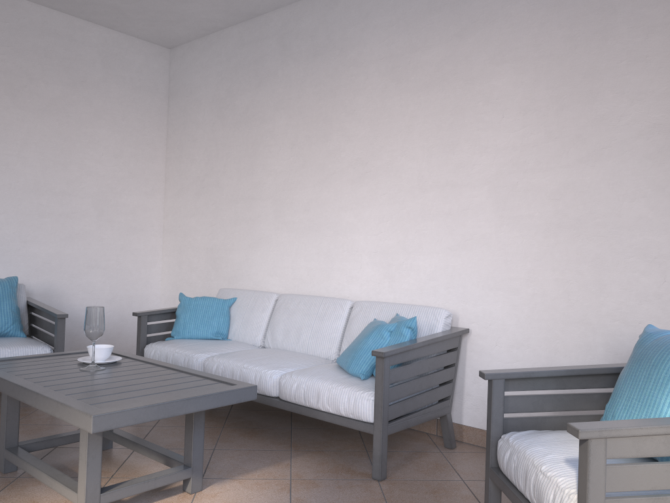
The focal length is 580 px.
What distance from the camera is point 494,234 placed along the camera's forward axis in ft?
10.5

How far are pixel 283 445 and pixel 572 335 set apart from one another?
1609 millimetres

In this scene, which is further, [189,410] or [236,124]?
[236,124]

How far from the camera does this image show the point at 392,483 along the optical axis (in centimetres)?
264

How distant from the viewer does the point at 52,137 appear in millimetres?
4580

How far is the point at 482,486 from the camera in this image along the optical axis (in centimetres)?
263

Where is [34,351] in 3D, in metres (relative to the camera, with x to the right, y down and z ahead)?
(-1.91, 0.63, 3.68)

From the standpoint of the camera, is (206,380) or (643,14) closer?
(206,380)

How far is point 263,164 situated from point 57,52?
6.16ft

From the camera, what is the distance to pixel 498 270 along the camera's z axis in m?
3.18

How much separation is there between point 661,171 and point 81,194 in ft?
13.6

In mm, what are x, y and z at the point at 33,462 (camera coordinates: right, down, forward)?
(-1264, 885, 2433)

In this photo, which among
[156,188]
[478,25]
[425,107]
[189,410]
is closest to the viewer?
[189,410]

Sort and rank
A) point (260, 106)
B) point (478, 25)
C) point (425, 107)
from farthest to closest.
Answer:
point (260, 106) → point (425, 107) → point (478, 25)

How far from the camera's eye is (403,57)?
3.64 metres

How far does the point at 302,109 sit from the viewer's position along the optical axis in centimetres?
421

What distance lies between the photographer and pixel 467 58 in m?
3.35

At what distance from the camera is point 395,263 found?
3.63 metres

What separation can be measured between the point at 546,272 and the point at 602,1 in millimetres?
1370

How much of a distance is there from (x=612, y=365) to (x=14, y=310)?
144 inches

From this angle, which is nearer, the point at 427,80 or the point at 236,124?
the point at 427,80

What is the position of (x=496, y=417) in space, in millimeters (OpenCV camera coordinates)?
(611, 628, 2197)

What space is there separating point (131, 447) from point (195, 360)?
89 centimetres
